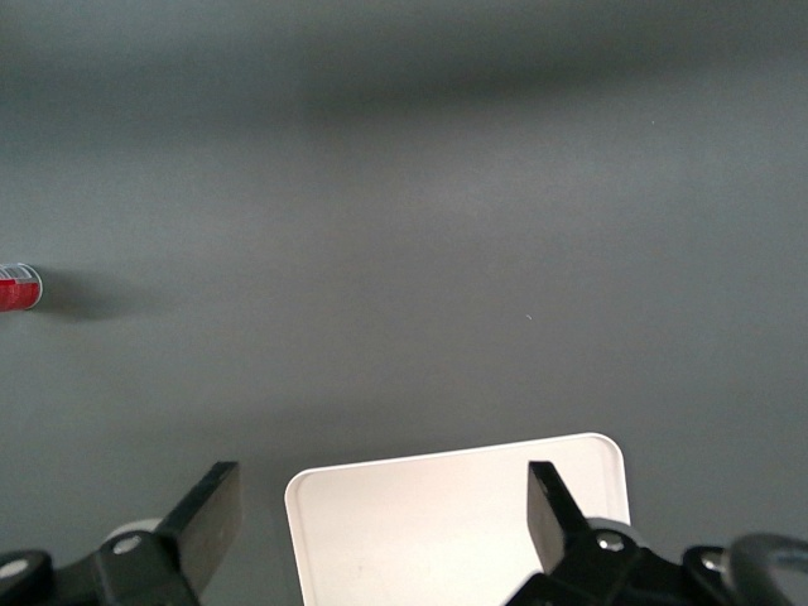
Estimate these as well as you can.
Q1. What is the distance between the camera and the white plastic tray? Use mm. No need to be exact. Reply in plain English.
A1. Around 547mm.

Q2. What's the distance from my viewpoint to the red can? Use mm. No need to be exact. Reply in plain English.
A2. It's roughly 517mm from the lens.

